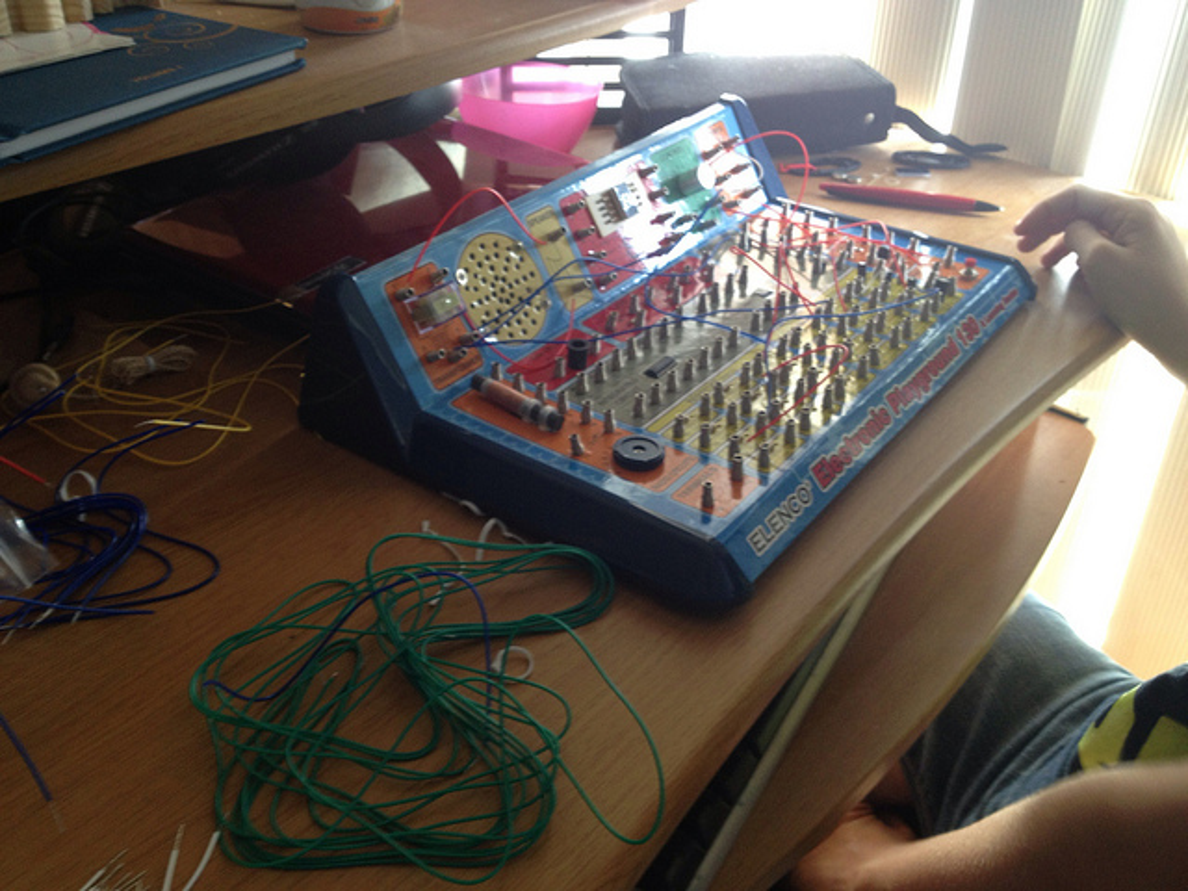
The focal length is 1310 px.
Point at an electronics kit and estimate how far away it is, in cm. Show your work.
Location: (652, 353)
Edge pixels: (307, 387), (1031, 292)
Apparent size = √((1031 - 307)² + (387 - 292)²) = 730 px
True size ≈ 35.9 cm
Distance from the camera = focal length × true size / apparent size = 1310 × 35.9 / 730 = 64.4 cm
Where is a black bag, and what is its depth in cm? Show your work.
Location: (774, 99)
Edge pixels: (622, 80), (1001, 147)
Apparent size = √((1001 - 622)² + (147 - 80)²) = 385 px
True size ≈ 28.3 cm
Distance from the camera = focal length × true size / apparent size = 1310 × 28.3 / 385 = 96.3 cm
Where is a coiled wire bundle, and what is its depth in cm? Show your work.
Location: (379, 761)
Edge pixels: (219, 776), (594, 661)
Apparent size = √((594 - 219)² + (776 - 661)²) = 392 px
True size ≈ 15.3 cm
Distance from the camera = focal length × true size / apparent size = 1310 × 15.3 / 392 = 51.1 cm
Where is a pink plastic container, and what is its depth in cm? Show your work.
Location: (531, 103)
Edge pixels: (459, 97), (596, 108)
Apparent size = √((596 - 459)² + (108 - 97)²) = 137 px
True size ≈ 9.7 cm
Distance from the camera = focal length × true size / apparent size = 1310 × 9.7 / 137 = 92.8 cm
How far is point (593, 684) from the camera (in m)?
0.528
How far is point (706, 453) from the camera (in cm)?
58.8
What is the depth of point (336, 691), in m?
0.527
